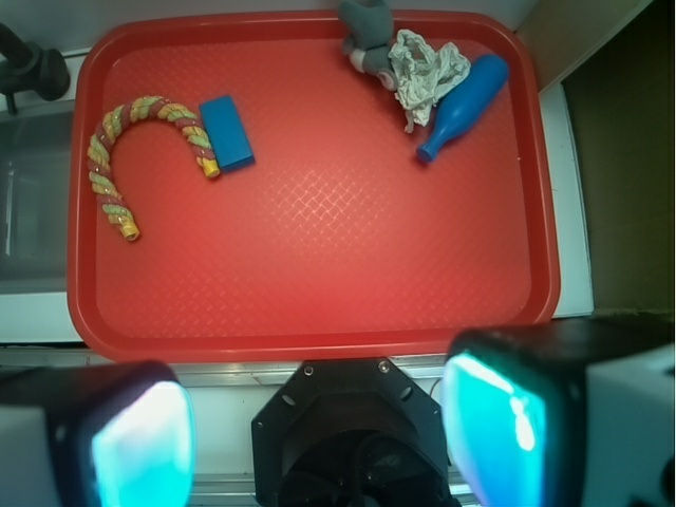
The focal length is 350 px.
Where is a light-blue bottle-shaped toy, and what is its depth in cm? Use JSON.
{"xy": [465, 106], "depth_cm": 29.6}
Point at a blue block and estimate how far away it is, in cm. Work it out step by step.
Pixel: (227, 132)
Opposite edges: (210, 140), (243, 127)
Span in pixels = √((243 − 210)² + (140 − 127)²) = 35 px
Real span ≈ 3.1 cm
Distance from the camera = focal length × real span / span in pixels = 350 × 3.1 / 35 = 31.0 cm
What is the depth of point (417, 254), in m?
0.308
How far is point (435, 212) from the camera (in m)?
0.312
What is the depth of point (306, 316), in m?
0.301
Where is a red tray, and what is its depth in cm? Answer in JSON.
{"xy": [317, 306], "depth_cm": 30.2}
